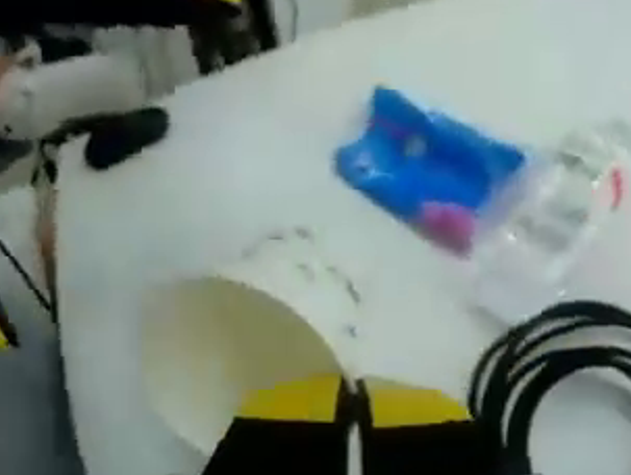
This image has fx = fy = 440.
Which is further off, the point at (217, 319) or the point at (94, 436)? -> the point at (94, 436)
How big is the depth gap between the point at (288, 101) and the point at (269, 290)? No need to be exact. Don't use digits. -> thirty-one centimetres
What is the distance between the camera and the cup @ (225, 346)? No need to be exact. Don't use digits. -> twelve centimetres
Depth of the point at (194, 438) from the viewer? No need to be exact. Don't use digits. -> thirteen centimetres
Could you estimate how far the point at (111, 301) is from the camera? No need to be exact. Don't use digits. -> twenty-eight centimetres
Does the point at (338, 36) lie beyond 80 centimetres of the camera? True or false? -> false
